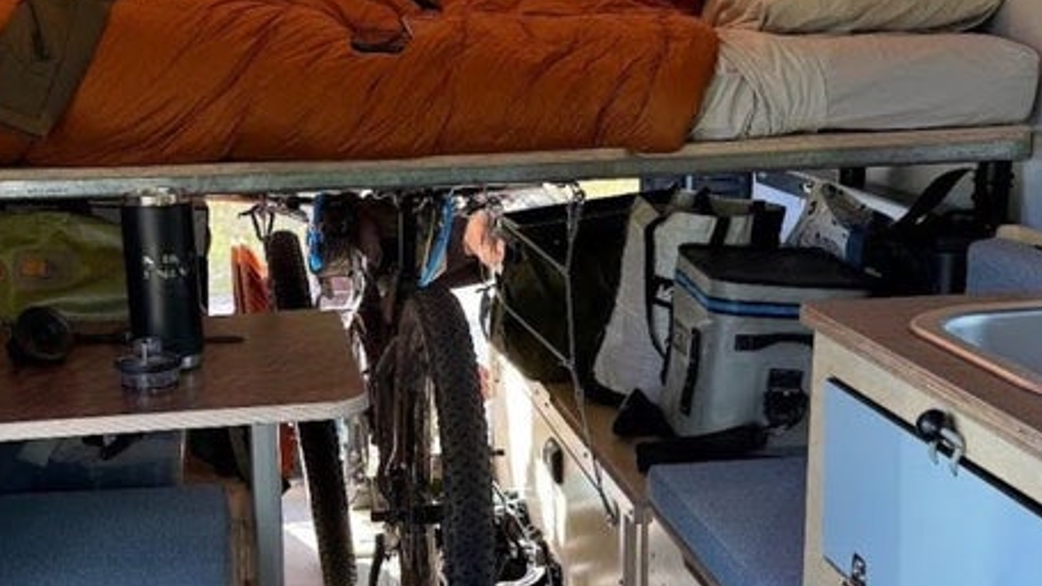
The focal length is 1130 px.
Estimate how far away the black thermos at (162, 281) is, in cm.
173.3
